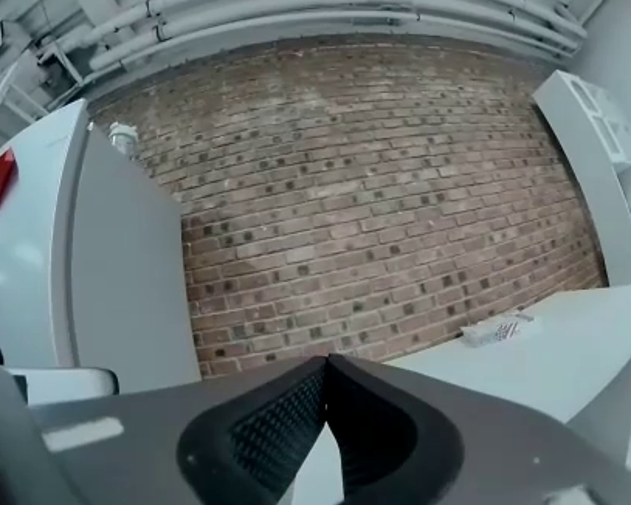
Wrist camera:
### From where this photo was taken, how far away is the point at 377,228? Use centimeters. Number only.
89.4

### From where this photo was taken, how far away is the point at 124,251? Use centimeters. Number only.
48.0

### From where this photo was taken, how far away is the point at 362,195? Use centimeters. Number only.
91.9

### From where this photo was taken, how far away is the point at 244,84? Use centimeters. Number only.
104.3

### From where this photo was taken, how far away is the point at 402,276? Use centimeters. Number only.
85.9

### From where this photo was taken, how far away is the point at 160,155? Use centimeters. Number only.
97.4

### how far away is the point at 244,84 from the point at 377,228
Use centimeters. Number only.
101.5

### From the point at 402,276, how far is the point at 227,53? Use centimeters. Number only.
157.5

